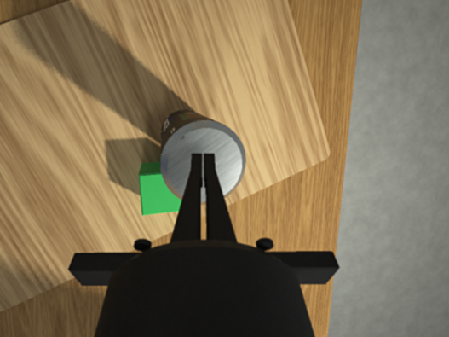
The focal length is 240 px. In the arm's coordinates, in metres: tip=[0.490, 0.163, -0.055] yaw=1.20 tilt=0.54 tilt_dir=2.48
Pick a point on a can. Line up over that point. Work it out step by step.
Can: at (202, 142)
Spot straight below the gripper: (198, 151)
Gap right in the image ~ 0.002 m
Gap up in the image ~ 0.005 m
Image right, in the arm's axes = (cos(yaw), sin(yaw)) = (cos(1.20), sin(1.20)) = (0.362, 0.932)
Image up, in the arm's axes = (-sin(yaw), cos(yaw)) = (-0.932, 0.362)
Move = gap right * image right + gap up * image up = 0.002 * (0.362, 0.932) + 0.005 * (-0.932, 0.362) = (-0.004, 0.004) m
Goal = tip + move = (0.490, 0.163) + (-0.004, 0.004) = (0.486, 0.167) m
Distance to move = sqrt((-0.004)**2 + 0.004**2) = 0.006 m
Lined up before moving (within 0.02 m)? 0.006 < 0.02, so yes
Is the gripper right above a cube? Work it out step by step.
Cube: at (155, 191)
Spot straight below the gripper: (198, 151)
Gap right in the image ~ -0.029 m
Gap up in the image ~ -0.060 m
Image right, in the arm's axes = (cos(yaw), sin(yaw)) = (cos(1.20), sin(1.20)) = (0.362, 0.932)
Image up, in the arm's axes = (-sin(yaw), cos(yaw)) = (-0.932, 0.362)
Move = gap right * image right + gap up * image up = -0.029 * (0.362, 0.932) + (-0.060) * (-0.932, 0.362) = (0.045, -0.049) m
Goal = tip + move = (0.490, 0.163) + (0.045, -0.049) = (0.535, 0.114) m
Distance to move = sqrt(0.045**2 + (-0.049)**2) = 0.067 m
Lined up (within 0.02 m)? 0.067 >= 0.02, so no
